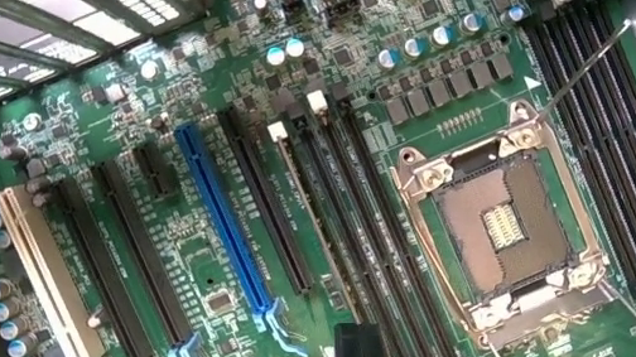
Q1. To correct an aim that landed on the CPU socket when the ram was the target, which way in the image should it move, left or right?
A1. left

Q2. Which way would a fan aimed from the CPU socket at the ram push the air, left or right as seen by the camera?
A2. left

